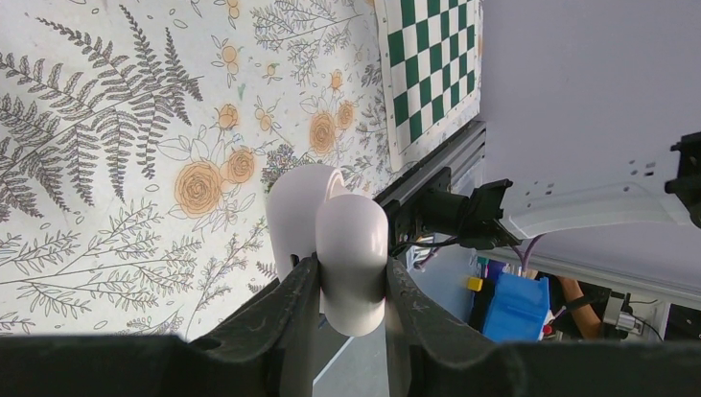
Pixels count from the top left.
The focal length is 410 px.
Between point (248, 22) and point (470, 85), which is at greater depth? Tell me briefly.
Point (470, 85), by depth.
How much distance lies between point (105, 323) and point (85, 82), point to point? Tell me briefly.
Looks like 14.4 centimetres.
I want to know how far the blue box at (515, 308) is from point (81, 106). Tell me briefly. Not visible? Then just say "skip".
~92.6 centimetres
